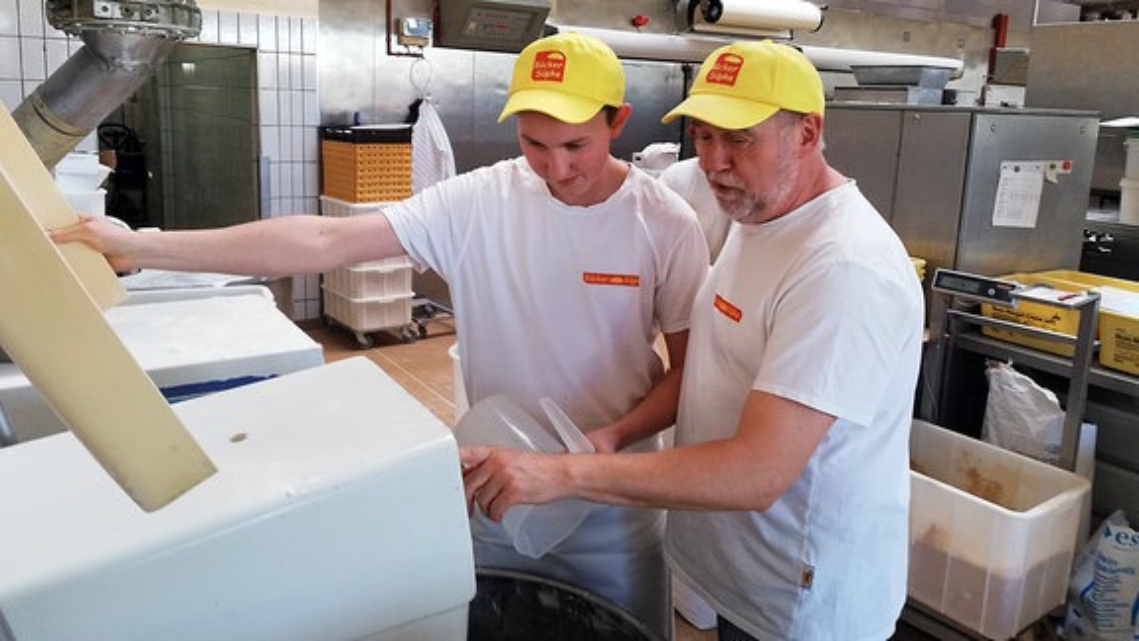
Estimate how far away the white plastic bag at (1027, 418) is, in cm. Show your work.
Edges: (988, 362), (1056, 463)
Actual size ≈ 35.8 cm
Apparent size = √((1056 − 988)² + (463 − 362)²) = 122 px
Focal length ≈ 880 px
Distance = focal length × actual size ÷ apparent size = 880 × 35.8 ÷ 122 = 258.2 cm
